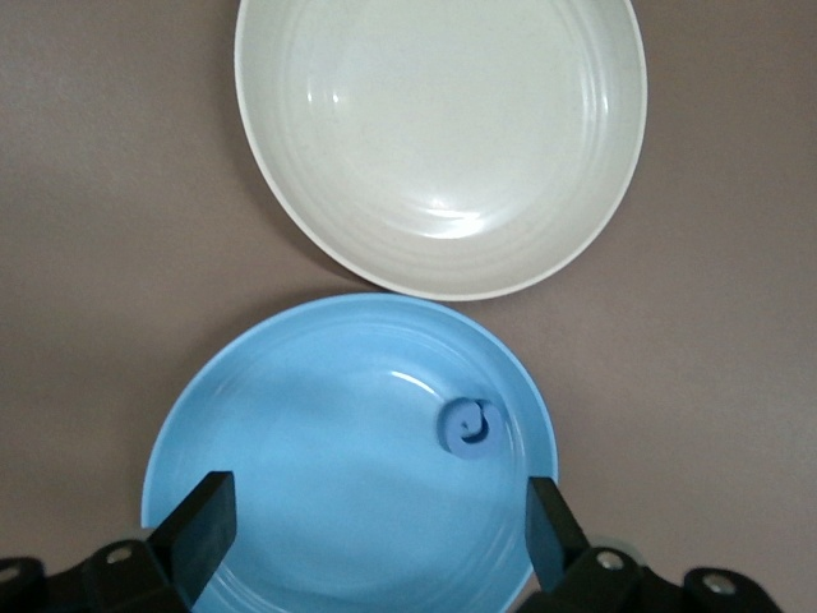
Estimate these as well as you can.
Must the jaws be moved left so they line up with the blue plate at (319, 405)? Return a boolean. true
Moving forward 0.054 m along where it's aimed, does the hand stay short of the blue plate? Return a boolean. true
